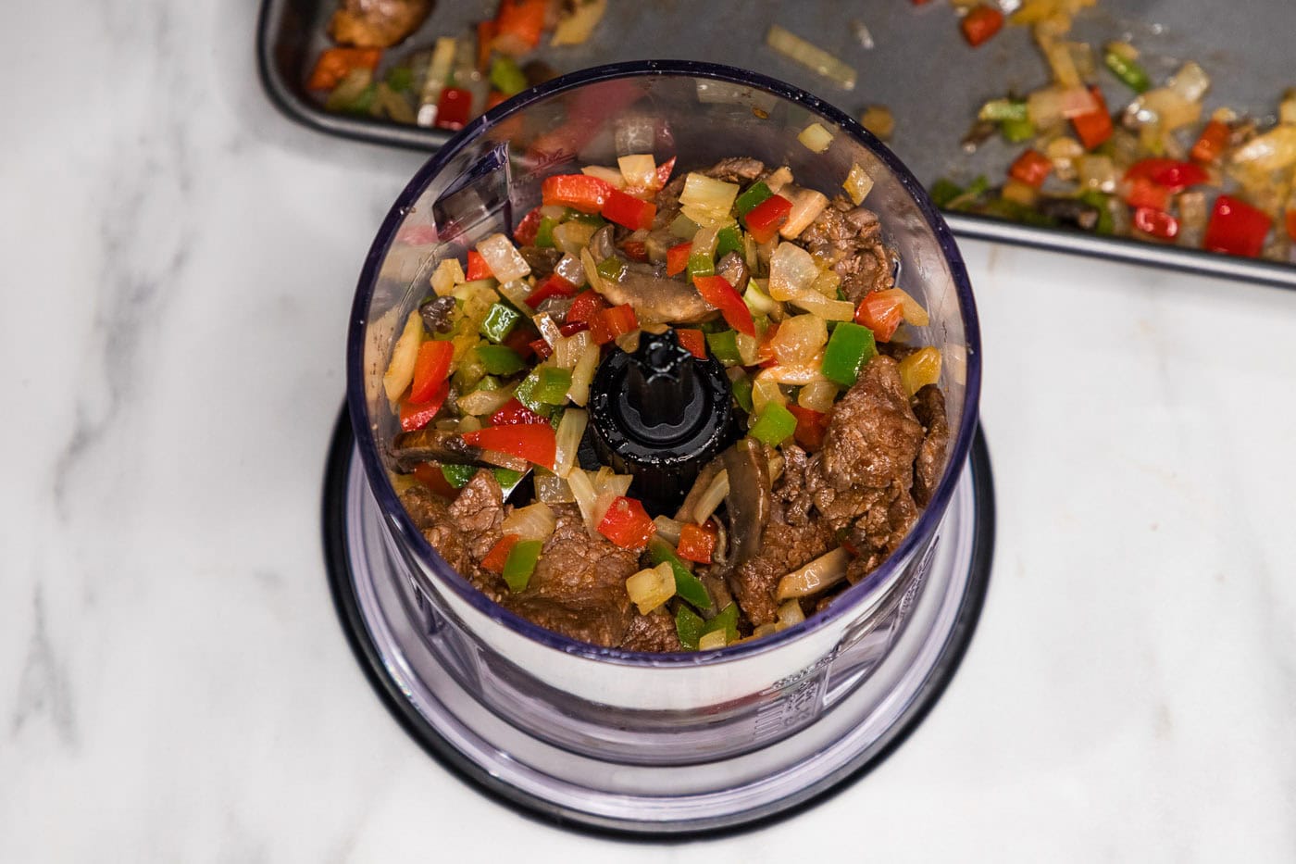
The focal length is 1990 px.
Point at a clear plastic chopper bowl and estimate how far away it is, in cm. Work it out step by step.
Pixel: (591, 689)
Edge pixels: (638, 67), (648, 824)
Size in the image = √((648 − 638)² + (824 − 67)²) = 757 px
Real size ≈ 17.9 cm
Depth = focal length × real size ÷ size in the image = 1990 × 17.9 ÷ 757 = 47.1 cm
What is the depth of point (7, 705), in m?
0.500
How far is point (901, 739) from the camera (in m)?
0.490
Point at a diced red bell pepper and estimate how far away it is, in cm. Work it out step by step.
Pixel: (518, 442)
Edge pixels: (463, 433), (556, 446)
Size in the image = √((556 − 463)² + (446 − 433)²) = 94 px
Real size ≈ 2.1 cm
Depth = focal length × real size ÷ size in the image = 1990 × 2.1 ÷ 94 = 44.5 cm
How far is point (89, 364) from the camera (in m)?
0.530
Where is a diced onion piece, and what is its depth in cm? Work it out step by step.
Pixel: (810, 56)
Edge pixels: (767, 32), (854, 81)
Size in the image = √((854 − 767)² + (81 − 32)²) = 100 px
Real size ≈ 2.8 cm
Depth = focal length × real size ÷ size in the image = 1990 × 2.8 ÷ 100 = 55.7 cm
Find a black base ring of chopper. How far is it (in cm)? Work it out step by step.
Pixel: (556, 812)
Edge pixels: (354, 651), (955, 667)
Size in the image = √((955 − 354)² + (667 − 651)²) = 601 px
Real size ≈ 15.1 cm
Depth = focal length × real size ÷ size in the image = 1990 × 15.1 ÷ 601 = 50.0 cm
